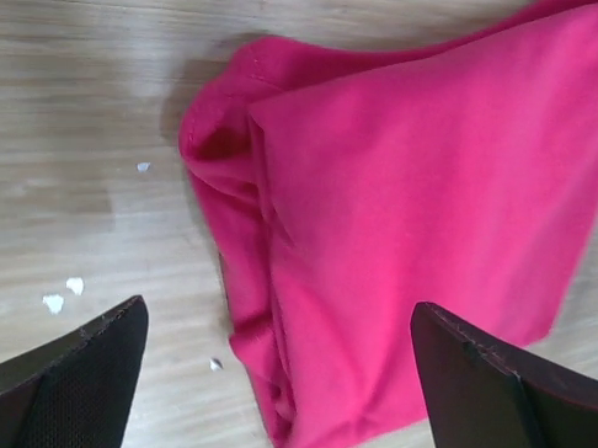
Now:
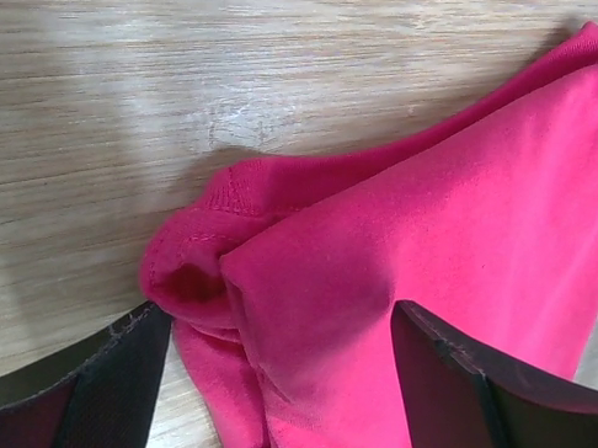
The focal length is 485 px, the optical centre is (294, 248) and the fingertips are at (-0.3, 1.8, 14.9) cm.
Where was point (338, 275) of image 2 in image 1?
[344, 136]
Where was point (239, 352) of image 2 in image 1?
[253, 213]
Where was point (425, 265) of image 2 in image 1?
[420, 147]
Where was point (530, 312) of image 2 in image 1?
[514, 233]
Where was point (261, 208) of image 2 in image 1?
[282, 79]
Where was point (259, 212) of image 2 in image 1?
[280, 82]
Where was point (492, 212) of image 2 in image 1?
[487, 114]
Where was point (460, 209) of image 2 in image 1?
[457, 103]
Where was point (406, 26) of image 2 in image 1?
out of view
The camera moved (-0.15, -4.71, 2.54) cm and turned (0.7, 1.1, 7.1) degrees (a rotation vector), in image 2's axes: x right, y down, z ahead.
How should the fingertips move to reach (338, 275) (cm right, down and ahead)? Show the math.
Same point in image 1: (344, 136)
Lens distortion: small
Corrected for the turn = (344, 136) rotated by (-0.7, -1.1, -7.1) degrees = (321, 138)
Shift in y = 138 - 275 = -137 px
Pixels from centre = 138 - 248 = -110 px
Depth = (focal length * move down - pixels from centre * move ahead) / shift = (485 * (-4.71) - (-110) * 2.54) / (-137) = (-2284.35 - (-279.4)) / (-137) = -2004.95 / (-137) = 14.6 cm
Right of the camera = (x - centre x) * depth / focal length = (338 - 294) * 14.6 / 485 = 1.3 cm
Down from the camera = (y - centre y) * depth / focal length = (275 - 248) * 14.6 / 485 = 0.8 cm
Offset = (right, down, depth) - fingertips = (1.3, 0.8, 14.6) - (-0.3, 1.8, 14.9) = (1.6, -1.0, -0.3) cm
Between the fingers? maybe
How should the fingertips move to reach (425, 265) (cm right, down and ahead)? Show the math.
Same point in image 1: (420, 147)
Lens distortion: small
Corrected for the turn = (420, 147) rotated by (-0.7, -1.1, -7.1) degrees = (397, 139)
Shift in y = 139 - 265 = -126 px
Pixels from centre = 139 - 248 = -109 px
Depth = (focal length * move down - pixels from centre * move ahead) / shift = (485 * (-4.71) - (-109) * 2.54) / (-126) = (-2284.35 - (-276.86)) / (-126) = -2007.49 / (-126) = 15.9 cm
Right of the camera = (x - centre x) * depth / focal length = (425 - 294) * 15.9 / 485 = 4.3 cm
Down from the camera = (y - centre y) * depth / focal length = (265 - 248) * 15.9 / 485 = 0.6 cm
Offset = (right, down, depth) - fingertips = (4.3, 0.6, 15.9) - (-0.3, 1.8, 14.9) = (4.6, -1.2, 1.0) cm
Between the fingers? no
